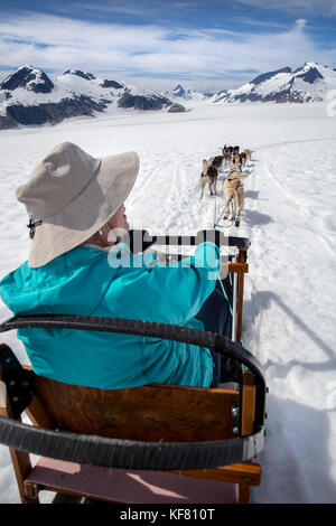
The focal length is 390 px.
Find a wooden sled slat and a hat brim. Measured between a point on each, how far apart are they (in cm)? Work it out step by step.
Wooden sled slat: pixel (137, 410), depth: about 88.5 cm
Hat brim: pixel (85, 209), depth: about 88.1 cm
Difference across the image: about 47.3 cm
Depth difference = 88.5 - 88.1 = 0.4 cm
Total distance = sqrt(difference across the image^2 + depth difference^2) = sqrt(47.3^2 + 0.4^2) = 47.3 cm
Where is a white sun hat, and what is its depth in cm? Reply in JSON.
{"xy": [73, 198], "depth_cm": 86.2}
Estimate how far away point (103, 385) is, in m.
0.85
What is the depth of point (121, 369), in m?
0.83
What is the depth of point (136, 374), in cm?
85.4
